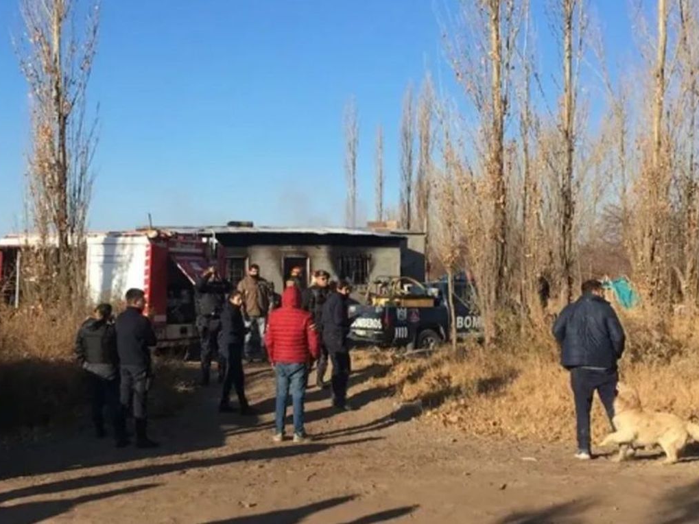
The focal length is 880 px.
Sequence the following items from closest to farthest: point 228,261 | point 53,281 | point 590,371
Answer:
point 590,371 → point 53,281 → point 228,261

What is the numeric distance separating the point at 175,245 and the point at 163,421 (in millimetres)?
6059

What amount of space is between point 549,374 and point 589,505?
556 cm

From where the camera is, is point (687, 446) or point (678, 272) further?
point (678, 272)

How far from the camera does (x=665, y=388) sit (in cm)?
1200

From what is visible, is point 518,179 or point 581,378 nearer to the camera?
point 581,378

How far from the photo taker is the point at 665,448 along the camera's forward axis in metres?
8.66

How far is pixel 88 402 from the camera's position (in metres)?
10.9

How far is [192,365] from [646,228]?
797cm

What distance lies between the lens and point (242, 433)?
10.2 metres

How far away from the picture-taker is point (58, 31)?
654 inches

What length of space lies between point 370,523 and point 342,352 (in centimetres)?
524

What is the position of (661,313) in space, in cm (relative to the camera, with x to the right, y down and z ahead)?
(491, 81, 1423)

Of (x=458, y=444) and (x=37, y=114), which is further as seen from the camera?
(x=37, y=114)

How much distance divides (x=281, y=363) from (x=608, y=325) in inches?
134

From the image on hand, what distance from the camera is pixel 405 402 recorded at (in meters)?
12.1

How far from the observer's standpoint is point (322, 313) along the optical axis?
39.8 feet

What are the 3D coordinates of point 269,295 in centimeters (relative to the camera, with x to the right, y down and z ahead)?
(-132, 56, 1448)

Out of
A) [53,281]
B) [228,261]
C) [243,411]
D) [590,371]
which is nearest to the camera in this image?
[590,371]

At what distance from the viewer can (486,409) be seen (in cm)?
1152

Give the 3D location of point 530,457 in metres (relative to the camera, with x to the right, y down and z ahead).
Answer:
(1.87, 2.02, 9.24)

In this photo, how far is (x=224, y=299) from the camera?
42.9ft

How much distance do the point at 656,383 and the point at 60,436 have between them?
308 inches
